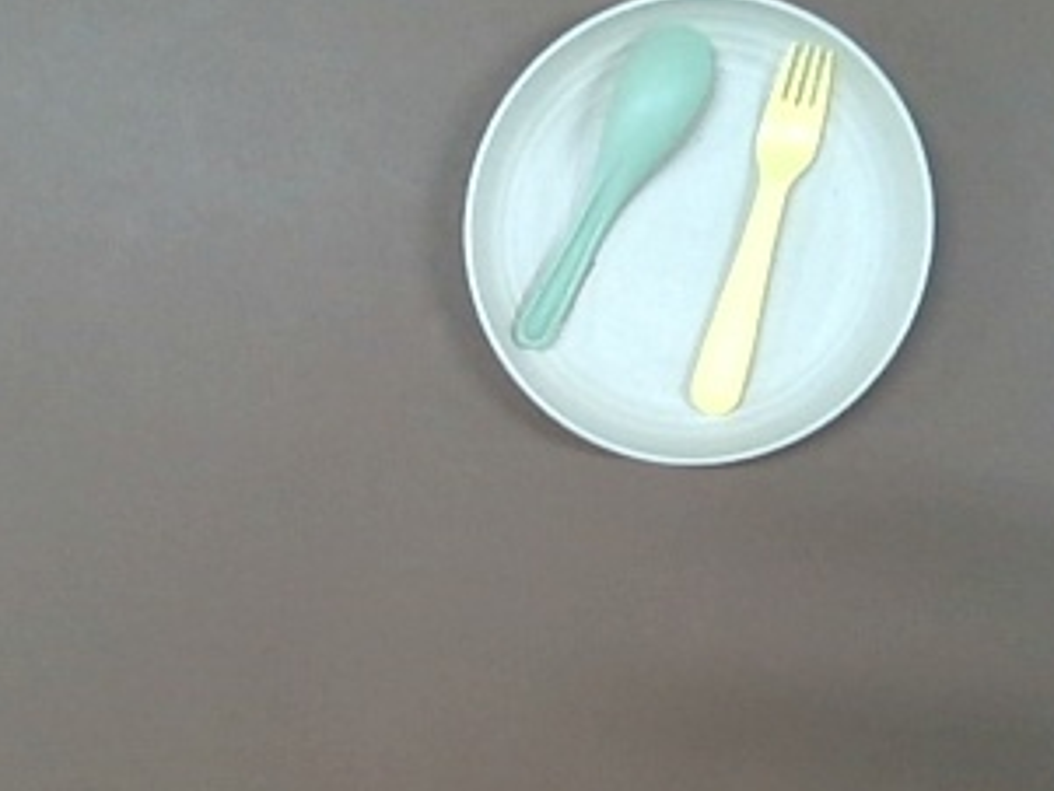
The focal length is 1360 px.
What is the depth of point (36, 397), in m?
0.60
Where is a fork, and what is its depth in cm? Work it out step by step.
Pixel: (796, 106)
Opposite edges: (705, 412), (816, 47)
Apparent size = sqrt((816 - 705)^2 + (412 - 47)^2) = 382 px
Real size ≈ 15.5 cm
Depth = focal length * real size / apparent size = 1360 * 15.5 / 382 = 55.2 cm
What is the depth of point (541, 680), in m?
0.61
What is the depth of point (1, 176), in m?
0.58
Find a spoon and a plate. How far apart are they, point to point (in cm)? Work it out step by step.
Spoon: pixel (667, 78), depth ≈ 55.5 cm
Plate: pixel (859, 218), depth ≈ 56.6 cm
Difference across the image ≈ 9.8 cm
Depth difference = 56.6 - 55.5 = 1.1 cm
Total distance = sqrt(difference across the image^2 + depth difference^2) = sqrt(9.8^2 + 1.1^2) = 9.9 cm
